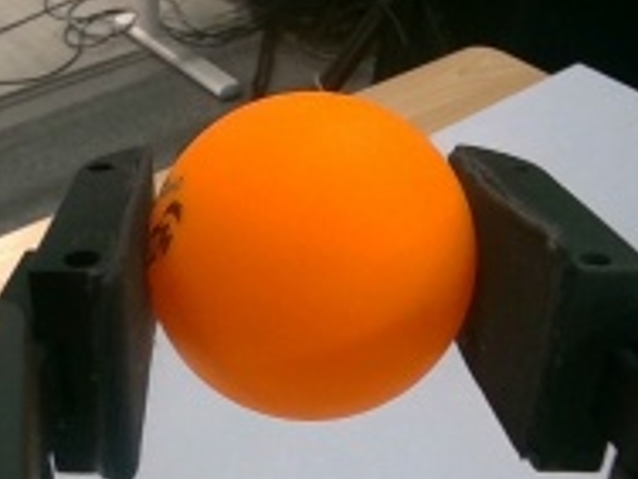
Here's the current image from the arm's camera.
(1) Give me the direct distance from the held orange ball located at [310, 256] to the point at [609, 341]. Use cm. A rough figure will do.
Solution: 4
(2) Depth of the held orange ball located at [310, 256] from the viewer? Use cm. A rough figure will do.
Solution: 9
(3) In the actual world, the point at [459, 382] is how far from the point at [442, 460]? Use cm. A rough figure will do.
Solution: 5
(4) distance from camera to the point at [344, 59]? Use cm. A rough figure will do.
Solution: 171
(5) Give the depth of the point at [249, 96] relative to the camera. Use cm. A rough figure will do.
Solution: 192
(6) How far away from the viewer does the point at [609, 341] sit? Use cm. A rough figure will do.
Solution: 9
